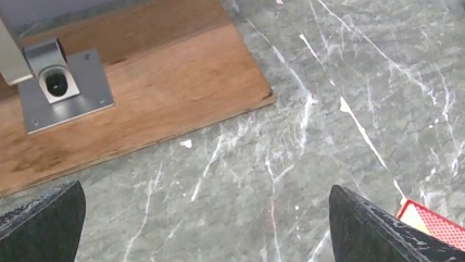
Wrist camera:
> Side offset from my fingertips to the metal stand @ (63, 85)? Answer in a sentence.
To be in line with the metal stand @ (63, 85), the fingertips should slide 16.8 cm to the left.
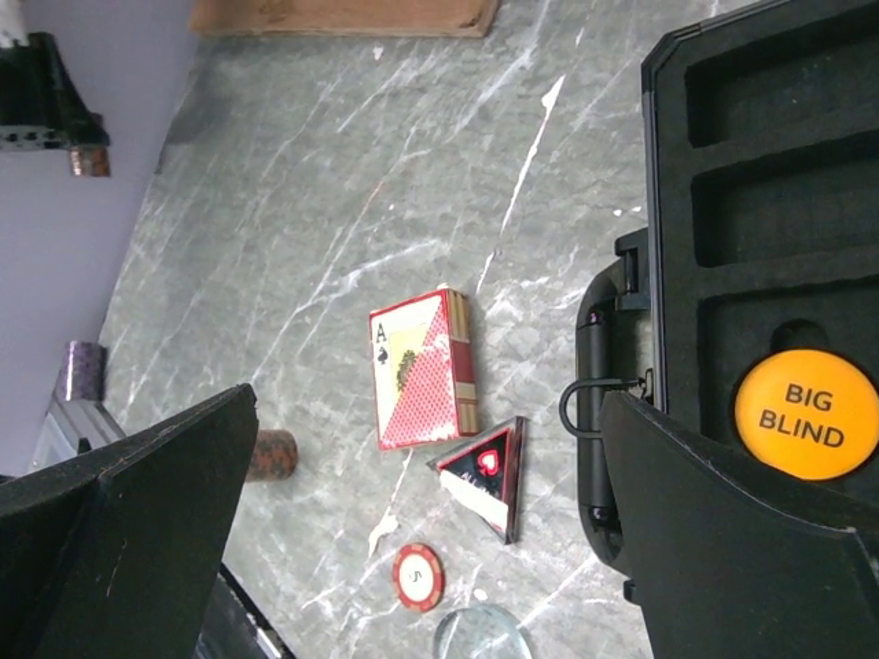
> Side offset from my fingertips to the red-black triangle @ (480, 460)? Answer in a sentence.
To be in line with the red-black triangle @ (480, 460), the fingertips should slide 2.3 cm to the right.
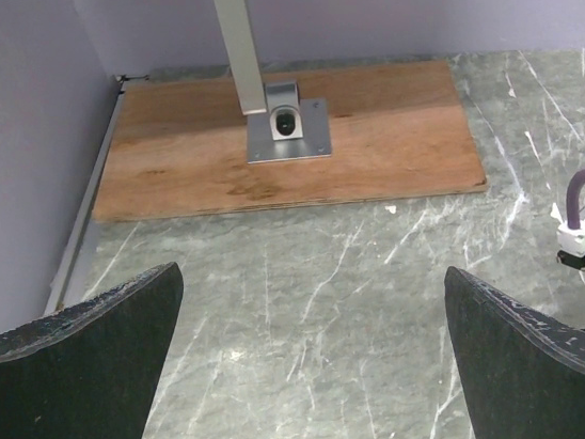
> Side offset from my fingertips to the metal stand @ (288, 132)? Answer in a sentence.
To be in line with the metal stand @ (288, 132), the fingertips should slide 4.4 cm to the left.
